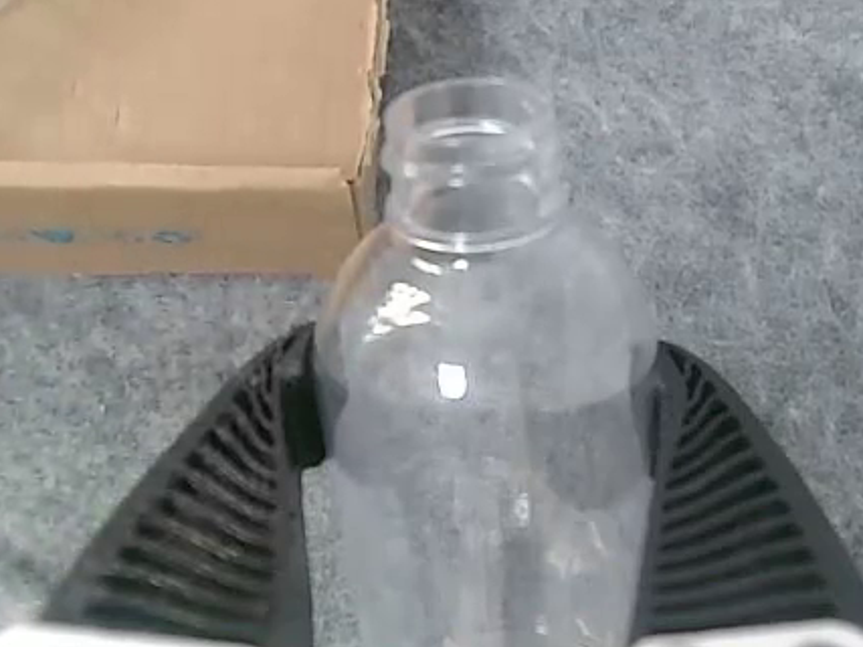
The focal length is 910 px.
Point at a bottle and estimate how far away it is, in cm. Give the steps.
Location: (486, 340)
Edge pixels: (320, 389), (645, 389)
Span in the image = 645 − 320 = 325 px
Physical span ≈ 4.4 cm
Depth = focal length × physical span ÷ span in the image = 910 × 4.4 ÷ 325 = 12.3 cm
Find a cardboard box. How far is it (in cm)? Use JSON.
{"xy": [168, 104], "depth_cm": 23.5}
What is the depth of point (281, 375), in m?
0.121
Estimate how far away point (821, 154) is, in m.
0.243
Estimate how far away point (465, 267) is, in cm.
12.1
